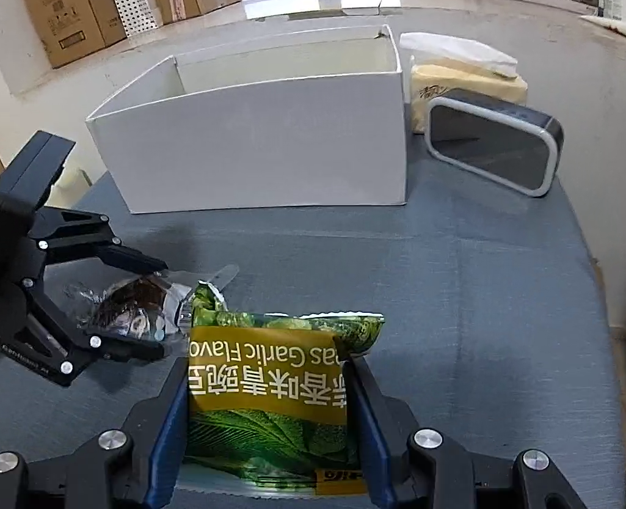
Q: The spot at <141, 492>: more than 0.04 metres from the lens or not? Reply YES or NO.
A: YES
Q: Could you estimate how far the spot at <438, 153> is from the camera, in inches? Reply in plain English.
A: From where the picture was taken, the spot at <438, 153> is about 14.2 inches away.
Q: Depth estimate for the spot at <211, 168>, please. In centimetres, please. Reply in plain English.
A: Relative to the camera, the spot at <211, 168> sits at a depth of 31.6 centimetres.
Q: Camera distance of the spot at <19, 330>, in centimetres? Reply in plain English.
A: The spot at <19, 330> appears at a camera distance of 16.3 centimetres.
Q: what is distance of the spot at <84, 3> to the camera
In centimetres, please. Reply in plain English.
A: The camera is separated from the spot at <84, 3> by 64.1 centimetres.
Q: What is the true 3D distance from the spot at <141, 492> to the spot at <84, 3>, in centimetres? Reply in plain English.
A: The segment joining the spot at <141, 492> and the spot at <84, 3> has a length of 102.5 centimetres.
